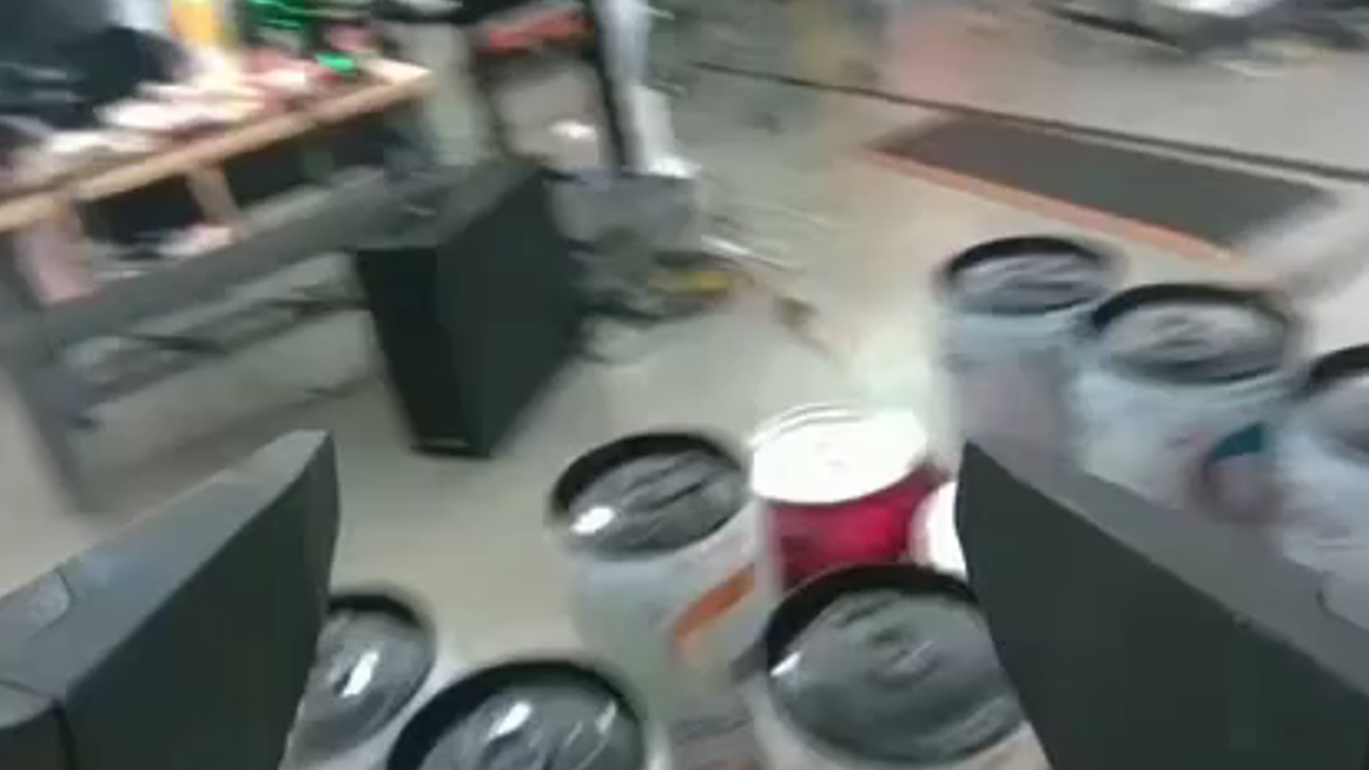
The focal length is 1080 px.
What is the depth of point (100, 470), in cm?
290.7
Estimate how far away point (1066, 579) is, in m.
0.086
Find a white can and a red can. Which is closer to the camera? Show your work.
White can: at (1185, 345), depth ≈ 28.3 cm
Red can: at (848, 477), depth ≈ 32.2 cm
Compare the depths: 28.3 < 32.2
Closer: white can
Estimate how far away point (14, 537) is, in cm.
269.1
